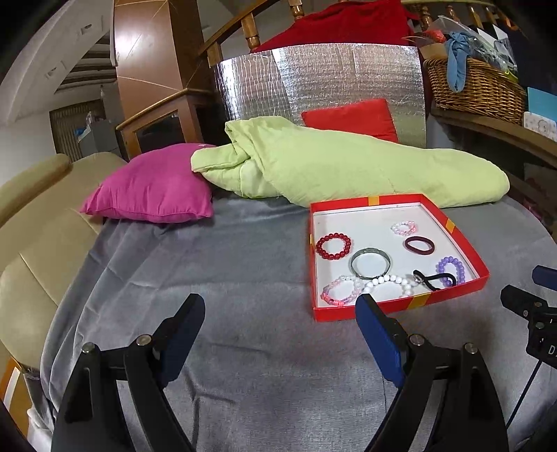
(1) Compare the depth of point (392, 97) and point (247, 170); which is closer to the camera?
Solution: point (247, 170)
(2) Compare the depth of point (237, 374) and point (107, 324); which is closer to the camera?
Solution: point (237, 374)
(3) Compare the depth of point (337, 152) and point (131, 323); which is closer to the camera?
Solution: point (131, 323)
(4) Camera-to-point (185, 222) range? Round it.
Solution: about 56 cm
(5) What is the Euclidean distance between point (131, 323) and point (237, 374)? Round it.
Solution: about 23 cm
